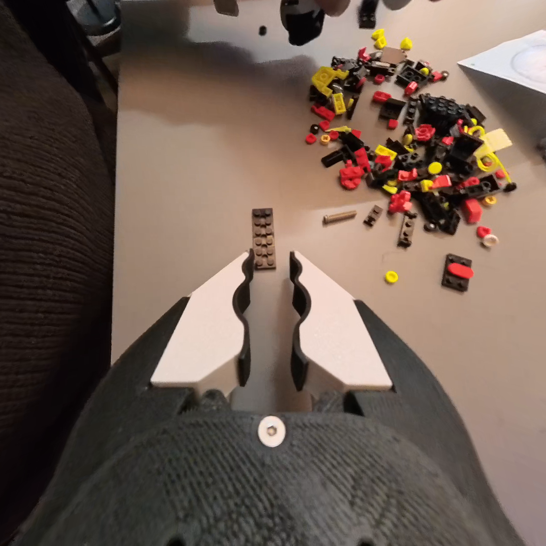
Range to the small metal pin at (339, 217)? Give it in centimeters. 17.4 centimeters
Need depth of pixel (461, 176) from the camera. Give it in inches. 6.7 inches
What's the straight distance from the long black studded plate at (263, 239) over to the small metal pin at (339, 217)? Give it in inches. 2.4 inches
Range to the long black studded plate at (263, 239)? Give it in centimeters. 17.3 centimeters
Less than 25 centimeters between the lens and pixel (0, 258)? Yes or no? yes
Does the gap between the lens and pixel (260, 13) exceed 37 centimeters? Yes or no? no
